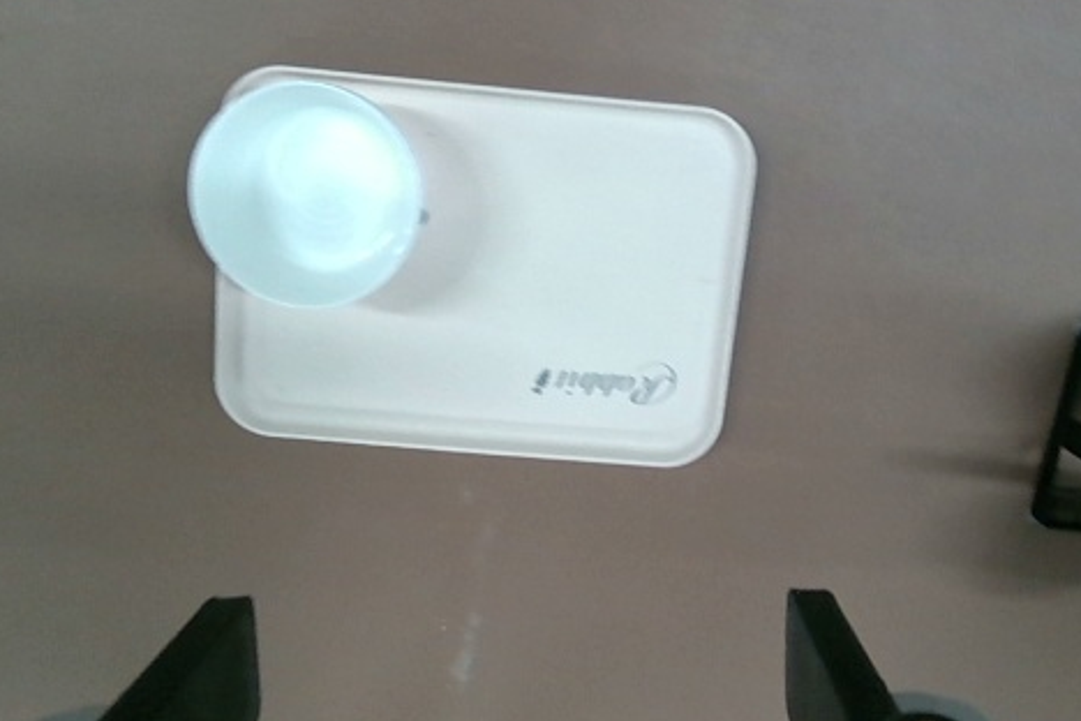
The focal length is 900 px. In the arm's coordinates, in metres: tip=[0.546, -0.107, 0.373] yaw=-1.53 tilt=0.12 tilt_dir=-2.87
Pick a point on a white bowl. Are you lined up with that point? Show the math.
White bowl: pixel (306, 181)
Spot straight below the gripper: (547, 247)
Error right in the image ~ -0.134 m
Error up in the image ~ 0.045 m
Image right, in the arm's axes = (cos(yaw), sin(yaw)) = (cos(-1.53), sin(-1.53)) = (0.041, -0.999)
Image up, in the arm's axes = (-sin(yaw), cos(yaw)) = (0.999, 0.041)
Move = error right * image right + error up * image up = -0.134 * (0.041, -0.999) + 0.045 * (0.999, 0.041) = (0.039, 0.136) m
New position = tip + move = (0.546, -0.107) + (0.039, 0.136) = (0.585, 0.029) m
Length of the move = sqrt(0.039**2 + 0.136**2) = 0.141 m
Lined up (within 0.02 m)? 0.141 >= 0.02, so no
